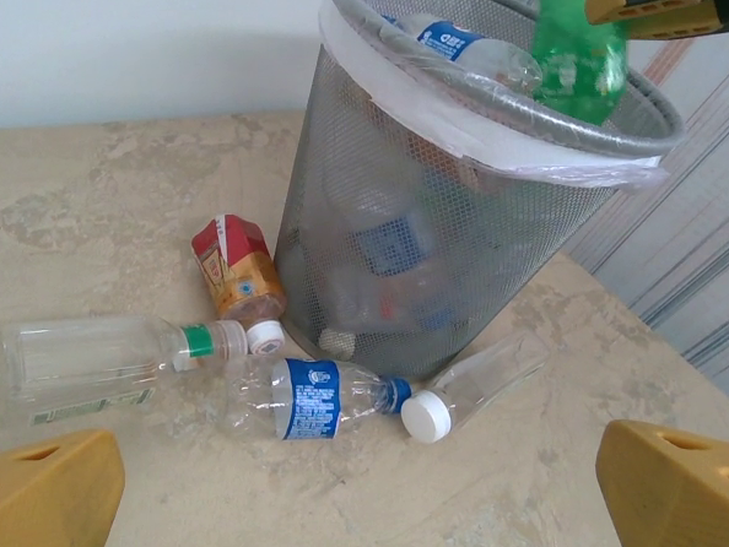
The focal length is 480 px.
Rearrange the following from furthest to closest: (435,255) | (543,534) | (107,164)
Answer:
(107,164), (543,534), (435,255)

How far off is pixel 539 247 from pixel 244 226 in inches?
9.99

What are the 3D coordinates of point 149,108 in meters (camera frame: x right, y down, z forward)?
(-0.279, -0.213, 0.606)

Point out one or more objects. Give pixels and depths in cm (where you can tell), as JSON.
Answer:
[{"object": "green bottle", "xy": [577, 54], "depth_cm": 32.3}, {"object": "white-capped clear bottle", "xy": [479, 379]}, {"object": "blue-labelled bottle", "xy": [307, 397], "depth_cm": 35.5}, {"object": "green band", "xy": [196, 340]}]

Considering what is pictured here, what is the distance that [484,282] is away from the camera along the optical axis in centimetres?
34.0

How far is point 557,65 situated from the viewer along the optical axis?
13.09 inches

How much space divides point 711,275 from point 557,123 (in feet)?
1.839

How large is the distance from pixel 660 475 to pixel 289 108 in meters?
0.743

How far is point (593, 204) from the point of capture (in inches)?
11.80

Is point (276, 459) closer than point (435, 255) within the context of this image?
No

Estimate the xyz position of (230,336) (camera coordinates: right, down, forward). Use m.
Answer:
(-0.106, 0.050, 0.374)

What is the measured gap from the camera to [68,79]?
0.525 meters

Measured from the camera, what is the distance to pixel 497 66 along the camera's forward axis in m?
0.315

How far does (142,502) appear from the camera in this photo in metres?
0.310

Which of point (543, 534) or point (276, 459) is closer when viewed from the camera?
point (276, 459)

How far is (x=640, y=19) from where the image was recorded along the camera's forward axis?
0.297 metres

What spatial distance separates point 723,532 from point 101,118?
26.56 inches

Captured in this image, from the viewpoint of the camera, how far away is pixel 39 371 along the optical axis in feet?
0.933
